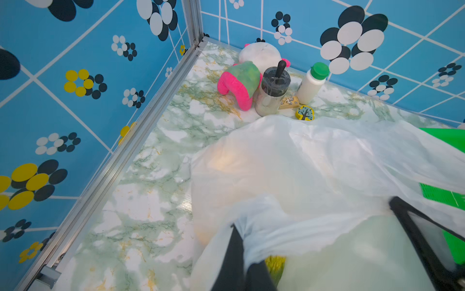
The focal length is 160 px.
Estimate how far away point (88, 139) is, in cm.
33.3
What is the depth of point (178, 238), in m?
0.314
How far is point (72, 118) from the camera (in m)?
0.291
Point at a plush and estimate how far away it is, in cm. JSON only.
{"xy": [239, 81], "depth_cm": 39.3}
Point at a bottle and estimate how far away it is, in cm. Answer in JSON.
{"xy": [313, 80], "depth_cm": 40.1}
